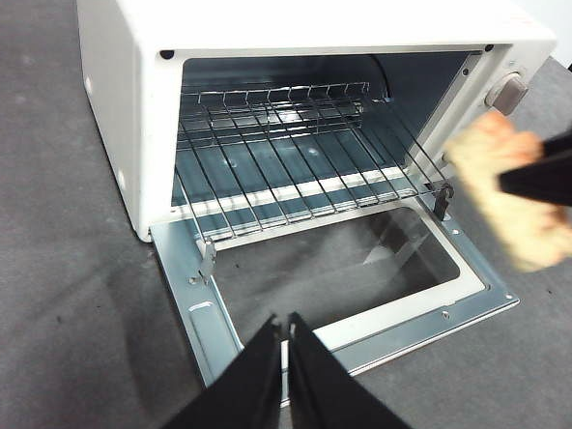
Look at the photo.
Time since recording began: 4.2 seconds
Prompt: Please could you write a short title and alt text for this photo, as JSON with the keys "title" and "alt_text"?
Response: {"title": "Bread by an Open Toaster Oven", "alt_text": "A white toaster oven with its door open and a wire rack showing, on a dark grey surface, with a piece of bread held at the right."}

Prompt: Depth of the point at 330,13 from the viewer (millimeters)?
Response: 294 millimeters

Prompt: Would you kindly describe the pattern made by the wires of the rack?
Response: The thin metal wires run side by side, forming a pattern of parallel lines.

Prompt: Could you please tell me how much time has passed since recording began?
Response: 4.2 seconds

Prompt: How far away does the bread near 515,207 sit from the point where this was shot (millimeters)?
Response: 230 millimeters

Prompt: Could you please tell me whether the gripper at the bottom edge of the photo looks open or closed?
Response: It looks nearly closed, with its two dark fingertips close together.

